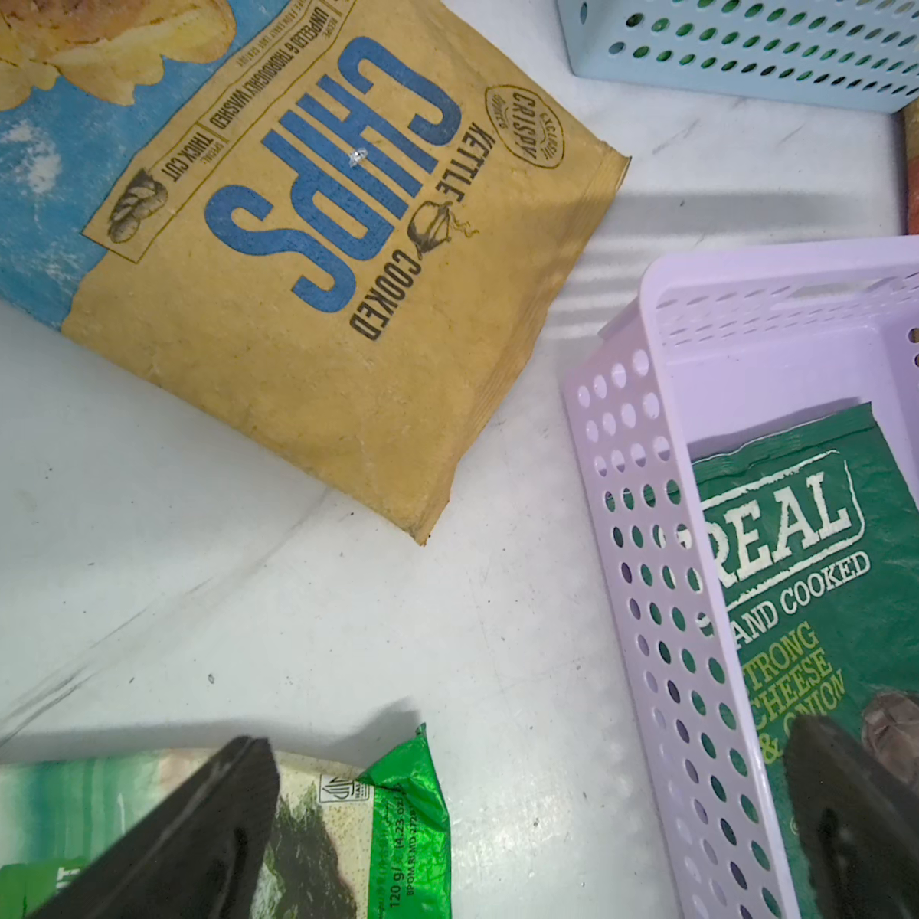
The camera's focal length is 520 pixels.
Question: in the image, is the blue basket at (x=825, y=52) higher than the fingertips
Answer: Yes.

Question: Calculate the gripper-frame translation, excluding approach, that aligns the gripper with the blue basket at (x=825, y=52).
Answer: Shift it 0.178 m to the right and 0.148 m up.

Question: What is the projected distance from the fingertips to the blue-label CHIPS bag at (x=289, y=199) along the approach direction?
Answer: Approximately 0.148 m.

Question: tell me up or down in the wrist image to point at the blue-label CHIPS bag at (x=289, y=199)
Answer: Go up.

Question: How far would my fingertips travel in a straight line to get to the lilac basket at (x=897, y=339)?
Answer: Around 0.348 m to the lilac basket at (x=897, y=339).

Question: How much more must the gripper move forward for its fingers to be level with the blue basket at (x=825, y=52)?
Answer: Roughly 0.285 m ahead of the tips.

